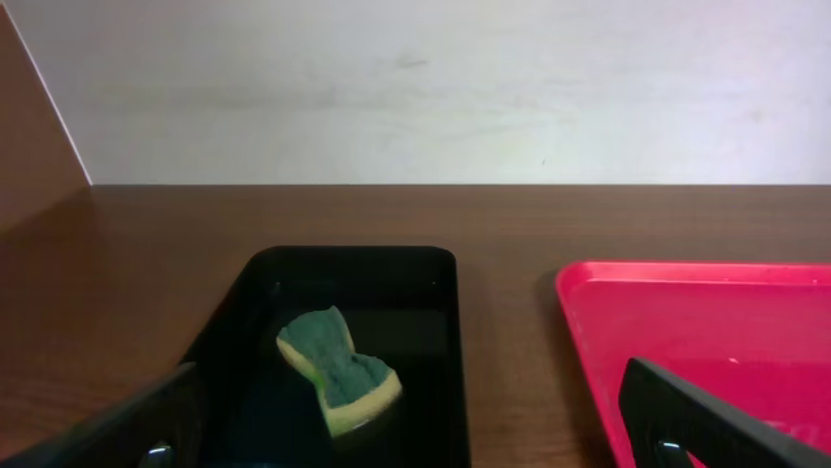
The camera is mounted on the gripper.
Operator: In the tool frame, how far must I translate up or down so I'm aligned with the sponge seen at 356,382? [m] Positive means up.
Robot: -0.132
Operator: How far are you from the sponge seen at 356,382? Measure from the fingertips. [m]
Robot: 0.190
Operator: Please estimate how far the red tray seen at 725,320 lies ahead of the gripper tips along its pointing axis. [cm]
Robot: 21.7
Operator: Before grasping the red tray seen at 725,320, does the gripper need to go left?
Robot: no
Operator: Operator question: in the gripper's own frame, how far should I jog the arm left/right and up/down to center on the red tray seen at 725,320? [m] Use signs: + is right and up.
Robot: 0.263, -0.149
